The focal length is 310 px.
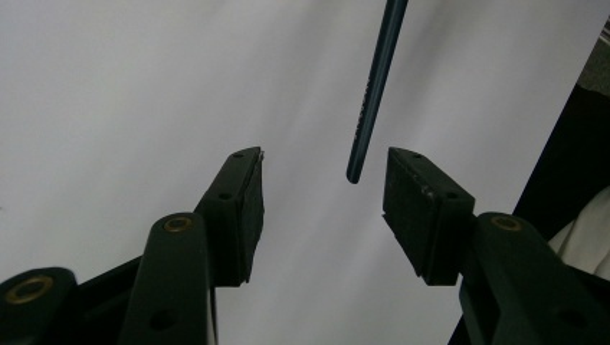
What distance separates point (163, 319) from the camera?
0.051 meters

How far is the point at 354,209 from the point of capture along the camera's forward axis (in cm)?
20.0

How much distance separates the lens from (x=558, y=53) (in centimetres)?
23.2

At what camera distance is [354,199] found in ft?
0.658

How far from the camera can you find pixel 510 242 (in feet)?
0.220

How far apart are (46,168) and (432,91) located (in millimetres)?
248

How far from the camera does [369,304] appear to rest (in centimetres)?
19.4

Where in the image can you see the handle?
(370,94)

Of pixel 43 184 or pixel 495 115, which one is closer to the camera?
pixel 43 184

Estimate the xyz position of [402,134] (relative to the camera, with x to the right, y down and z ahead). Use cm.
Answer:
(6.5, -2.6, 20.9)

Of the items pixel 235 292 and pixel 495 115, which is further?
pixel 495 115

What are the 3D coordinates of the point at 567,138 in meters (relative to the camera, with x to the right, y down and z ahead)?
(0.256, -0.033, 0.302)

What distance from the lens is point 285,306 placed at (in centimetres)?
18.8

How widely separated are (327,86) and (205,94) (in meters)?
0.079

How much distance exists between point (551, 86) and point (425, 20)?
10.6cm

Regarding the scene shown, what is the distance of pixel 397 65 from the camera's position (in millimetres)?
215

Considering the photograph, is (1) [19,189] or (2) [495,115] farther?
(2) [495,115]

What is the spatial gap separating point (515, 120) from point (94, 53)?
11.19 inches
